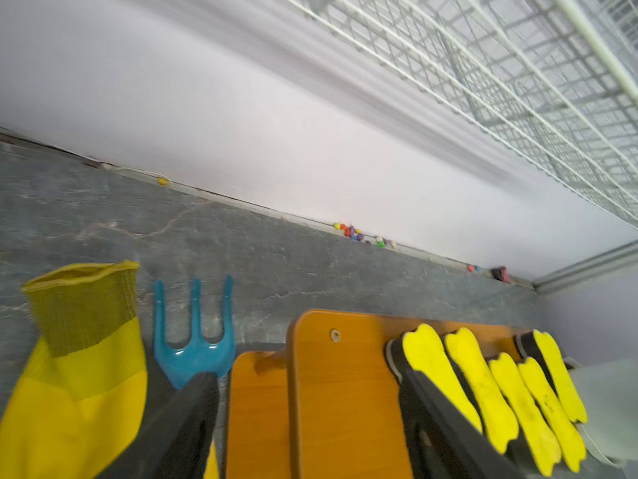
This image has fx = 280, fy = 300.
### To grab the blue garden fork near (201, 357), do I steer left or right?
Left

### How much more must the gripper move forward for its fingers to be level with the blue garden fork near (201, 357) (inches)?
4.6 inches

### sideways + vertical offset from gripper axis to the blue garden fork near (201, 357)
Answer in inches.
3.7 inches left, 5.0 inches down

